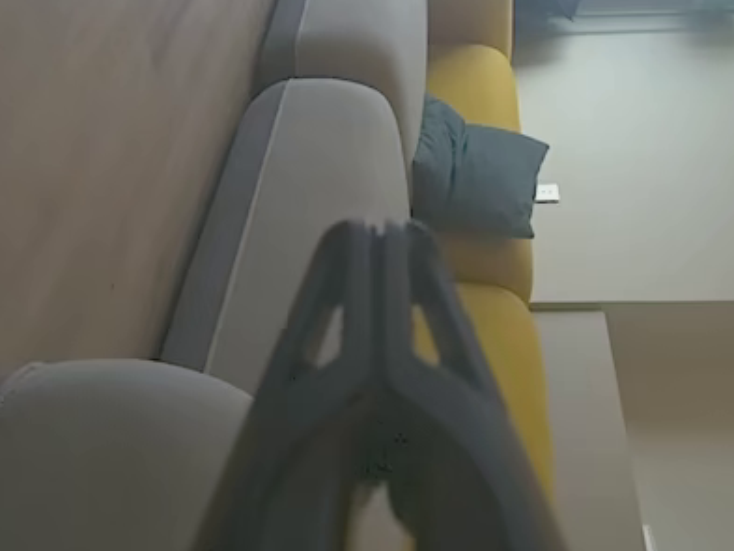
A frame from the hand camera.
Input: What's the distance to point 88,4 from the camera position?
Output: Along the camera's viewing axis, point 88,4 is 1.142 m out.
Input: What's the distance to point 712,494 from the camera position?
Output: Along the camera's viewing axis, point 712,494 is 2.360 m out.
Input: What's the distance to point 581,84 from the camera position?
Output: Along the camera's viewing axis, point 581,84 is 3.190 m out.
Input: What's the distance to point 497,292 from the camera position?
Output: Along the camera's viewing axis, point 497,292 is 2.192 m out.
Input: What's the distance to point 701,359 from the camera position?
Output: Along the camera's viewing axis, point 701,359 is 2.580 m out.
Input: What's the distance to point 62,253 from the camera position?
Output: Along the camera's viewing axis, point 62,253 is 1.119 m out.
